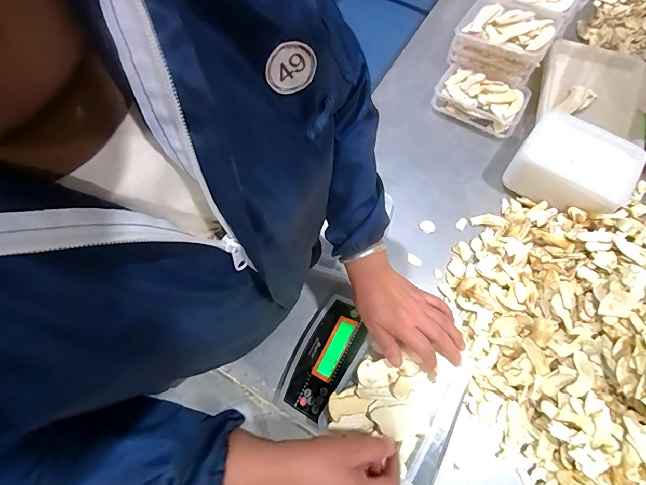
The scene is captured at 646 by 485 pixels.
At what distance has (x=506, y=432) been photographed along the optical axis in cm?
54.6

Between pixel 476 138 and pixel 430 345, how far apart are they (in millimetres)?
480

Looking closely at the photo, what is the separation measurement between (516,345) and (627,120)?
1.698 feet

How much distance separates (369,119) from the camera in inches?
15.61

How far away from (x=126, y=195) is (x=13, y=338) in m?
0.088

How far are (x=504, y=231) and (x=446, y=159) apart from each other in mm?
178

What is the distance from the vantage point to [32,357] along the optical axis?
0.189m

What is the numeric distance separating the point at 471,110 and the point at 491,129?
0.188ft

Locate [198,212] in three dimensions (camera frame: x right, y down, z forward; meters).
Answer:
(-0.070, -0.017, 0.206)

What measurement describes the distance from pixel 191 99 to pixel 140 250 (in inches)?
3.21

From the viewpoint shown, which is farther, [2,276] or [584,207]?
[584,207]

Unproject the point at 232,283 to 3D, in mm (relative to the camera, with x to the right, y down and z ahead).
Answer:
(-61, 28, 252)

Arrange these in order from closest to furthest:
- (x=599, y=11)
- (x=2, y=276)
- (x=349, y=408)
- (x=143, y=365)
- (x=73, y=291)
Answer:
(x=2, y=276)
(x=73, y=291)
(x=143, y=365)
(x=349, y=408)
(x=599, y=11)

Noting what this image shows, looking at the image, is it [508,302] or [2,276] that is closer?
[2,276]

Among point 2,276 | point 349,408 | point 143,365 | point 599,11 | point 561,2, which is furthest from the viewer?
point 599,11

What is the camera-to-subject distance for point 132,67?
14.5cm

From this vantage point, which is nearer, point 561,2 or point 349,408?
point 349,408

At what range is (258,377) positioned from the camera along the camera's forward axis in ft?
1.949

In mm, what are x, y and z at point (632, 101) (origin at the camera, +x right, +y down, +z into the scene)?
(661, -301, 725)

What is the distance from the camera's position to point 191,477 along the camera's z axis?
0.320 m

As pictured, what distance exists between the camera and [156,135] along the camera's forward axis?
0.534ft

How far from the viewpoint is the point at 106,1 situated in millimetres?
135

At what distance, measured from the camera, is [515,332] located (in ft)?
1.845
